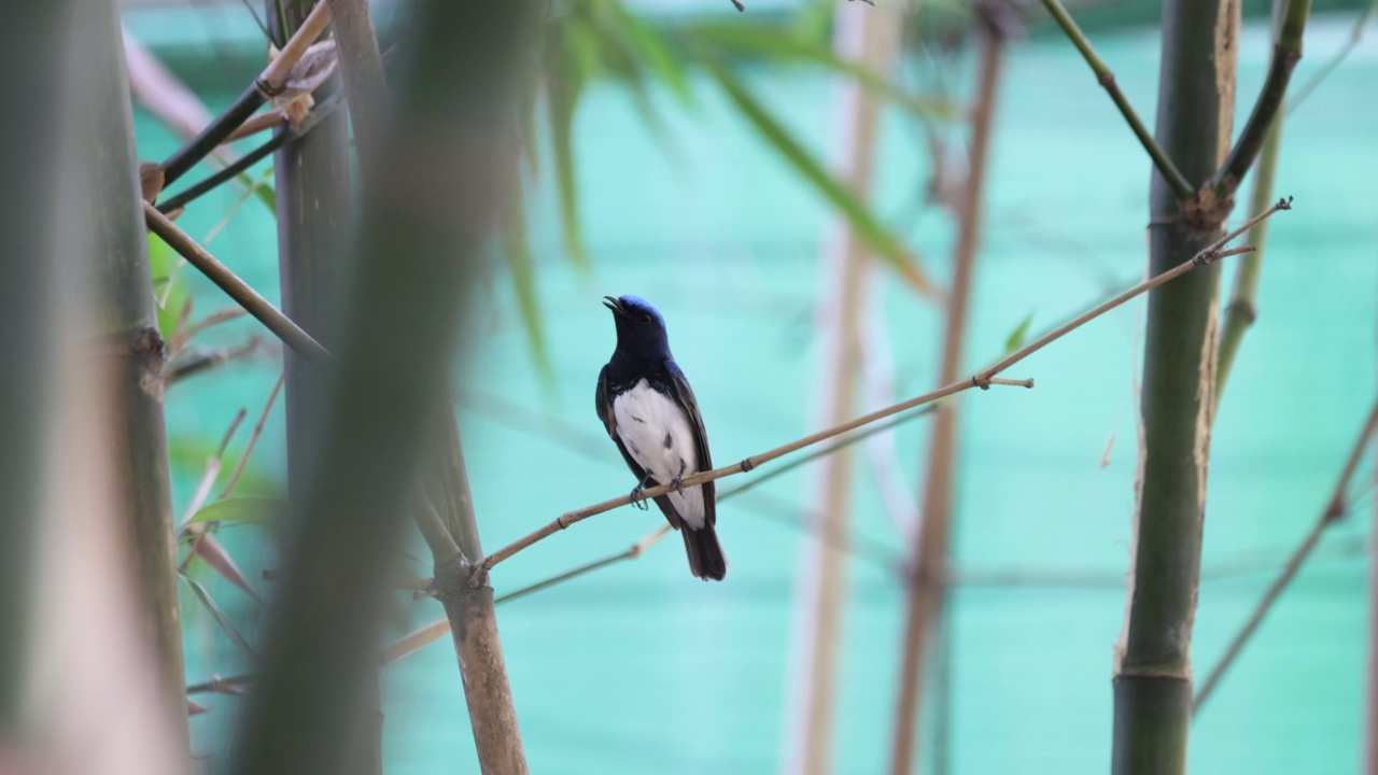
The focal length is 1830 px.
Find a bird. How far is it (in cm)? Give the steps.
Pixel: (660, 427)
Edges: (616, 298), (713, 579)
Size in the image = √((713 − 616)² + (579 − 298)²) = 297 px
Physical size ≈ 16.8 cm
Depth = focal length × physical size ÷ size in the image = 1830 × 16.8 ÷ 297 = 103.5 cm
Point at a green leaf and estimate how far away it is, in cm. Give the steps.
Pixel: (816, 57)
Edges: (694, 26), (956, 112)
Size in the image = √((956 − 694)² + (112 − 26)²) = 276 px
Physical size ≈ 13.0 cm
Depth = focal length × physical size ÷ size in the image = 1830 × 13.0 ÷ 276 = 86.2 cm
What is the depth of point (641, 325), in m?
1.038
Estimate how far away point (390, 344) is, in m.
0.421
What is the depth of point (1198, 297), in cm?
59.4
